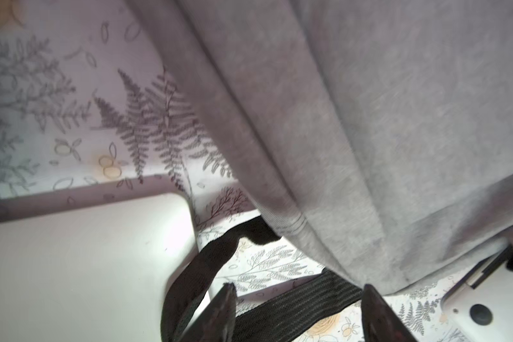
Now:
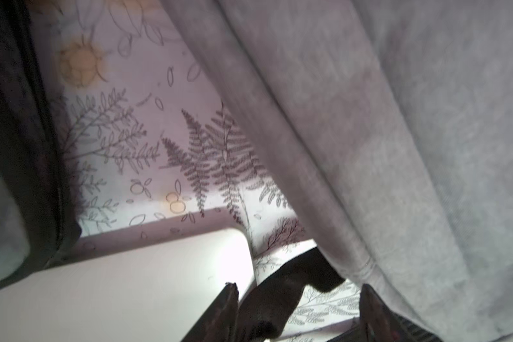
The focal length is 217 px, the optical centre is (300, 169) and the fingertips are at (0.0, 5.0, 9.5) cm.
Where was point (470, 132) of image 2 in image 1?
[377, 105]
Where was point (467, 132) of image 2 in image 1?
[375, 104]
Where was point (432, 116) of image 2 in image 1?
[348, 88]
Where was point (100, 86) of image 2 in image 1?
[16, 31]
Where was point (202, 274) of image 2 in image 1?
[140, 239]
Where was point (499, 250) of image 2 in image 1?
[404, 209]
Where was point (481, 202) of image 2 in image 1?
[389, 166]
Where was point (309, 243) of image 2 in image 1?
[253, 212]
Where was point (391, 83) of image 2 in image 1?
[315, 57]
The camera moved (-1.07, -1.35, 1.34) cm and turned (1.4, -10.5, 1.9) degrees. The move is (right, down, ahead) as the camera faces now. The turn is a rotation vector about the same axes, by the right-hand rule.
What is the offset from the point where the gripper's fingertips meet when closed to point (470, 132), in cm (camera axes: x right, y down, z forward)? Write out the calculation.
Match in image 1: (377, 105)
Lens distortion: small
With the camera's turn undone = (377, 105) rotated by (-1.4, 10.5, -1.9) degrees = (422, 102)
Parallax in x = 422 − 470 = -48 px
Pixels from centre = 422 − 300 = 122 px
Depth = (focal length × move right − pixels from centre × move ahead) / parallax = (217 × (-1.07) − 122 × 1.34) / (-48) = (-232.19 − 163.48) / (-48) = -395.67 / (-48) = 8.2 cm
Right of the camera = (x − centre x) × depth / focal length = (470 − 300) × 8.2 / 217 = 6.4 cm
Down from the camera = (y − centre y) × depth / focal length = (132 − 169) × 8.2 / 217 = -1.4 cm
Offset = (right, down, depth) − fingertips = (6.4, -1.4, 8.2) − (0.0, 5.0, 9.5) = (6.4, -6.4, -1.3) cm
If I closed now, would that point be between the fingertips? no
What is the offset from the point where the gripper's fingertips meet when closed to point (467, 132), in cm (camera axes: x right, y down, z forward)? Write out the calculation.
Match in image 1: (375, 104)
Lens distortion: small
With the camera's turn undone = (375, 104) rotated by (-1.4, 10.5, -1.9) degrees = (420, 101)
Parallax in x = 420 − 467 = -47 px
Pixels from centre = 420 − 300 = 120 px
Depth = (focal length × move right − pixels from centre × move ahead) / parallax = (217 × (-1.07) − 120 × 1.34) / (-47) = (-232.19 − 160.8) / (-47) = -392.99 / (-47) = 8.4 cm
Right of the camera = (x − centre x) × depth / focal length = (467 − 300) × 8.4 / 217 = 6.5 cm
Down from the camera = (y − centre y) × depth / focal length = (132 − 169) × 8.4 / 217 = -1.4 cm
Offset = (right, down, depth) − fingertips = (6.5, -1.4, 8.4) − (0.0, 5.0, 9.5) = (6.5, -6.4, -1.1) cm
If I closed now, would that point be between the fingertips? no
